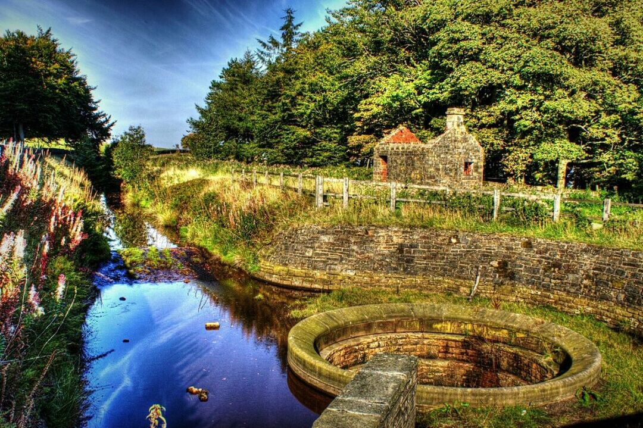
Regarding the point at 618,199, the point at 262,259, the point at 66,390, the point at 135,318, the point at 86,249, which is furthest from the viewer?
the point at 618,199

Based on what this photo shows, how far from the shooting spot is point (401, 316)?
29.8ft

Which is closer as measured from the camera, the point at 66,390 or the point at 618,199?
the point at 66,390

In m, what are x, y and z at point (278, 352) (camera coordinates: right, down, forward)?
(-0.87, 2.78, 9.48)

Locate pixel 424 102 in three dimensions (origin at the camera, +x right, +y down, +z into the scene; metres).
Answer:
(5.58, -6.08, 25.62)

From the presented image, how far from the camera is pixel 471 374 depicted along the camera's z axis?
838cm

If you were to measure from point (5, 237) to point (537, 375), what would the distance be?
7.84 m

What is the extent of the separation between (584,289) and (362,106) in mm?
19950

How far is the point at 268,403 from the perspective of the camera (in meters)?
7.41

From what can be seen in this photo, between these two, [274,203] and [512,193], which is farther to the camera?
[274,203]

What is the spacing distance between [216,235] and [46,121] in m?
30.1

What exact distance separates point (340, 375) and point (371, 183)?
9.90 meters

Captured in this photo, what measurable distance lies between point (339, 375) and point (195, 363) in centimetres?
313

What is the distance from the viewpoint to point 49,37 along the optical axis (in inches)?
1854

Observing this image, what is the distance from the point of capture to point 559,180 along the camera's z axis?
22984mm

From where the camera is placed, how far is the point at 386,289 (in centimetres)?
1302

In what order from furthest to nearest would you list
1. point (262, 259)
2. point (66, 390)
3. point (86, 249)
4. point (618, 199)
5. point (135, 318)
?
point (618, 199) → point (262, 259) → point (86, 249) → point (135, 318) → point (66, 390)

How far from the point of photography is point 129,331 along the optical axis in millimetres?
9992

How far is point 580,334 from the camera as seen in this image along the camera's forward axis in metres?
8.69

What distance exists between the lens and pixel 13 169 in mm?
8258

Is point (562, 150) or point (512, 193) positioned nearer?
point (512, 193)

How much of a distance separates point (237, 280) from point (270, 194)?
14.6ft

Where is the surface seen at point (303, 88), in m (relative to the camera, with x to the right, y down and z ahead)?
(-1.34, -9.26, 34.78)
